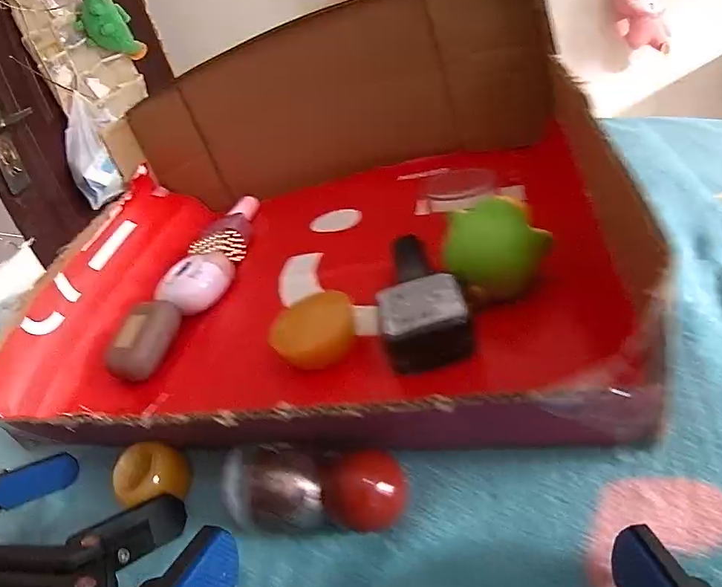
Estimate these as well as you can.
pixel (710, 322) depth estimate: 5.7 inches
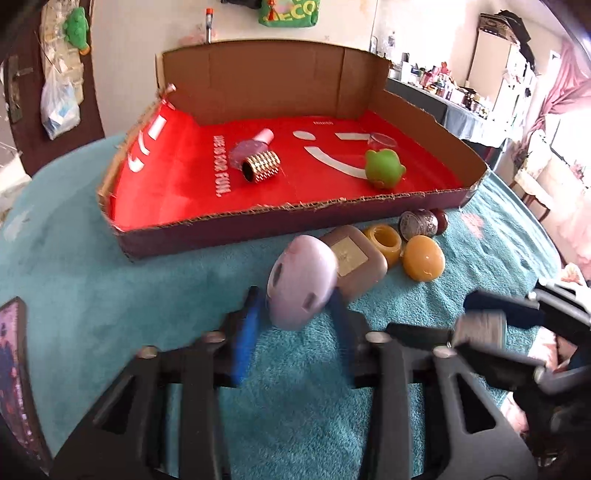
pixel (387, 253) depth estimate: 6.1 inches
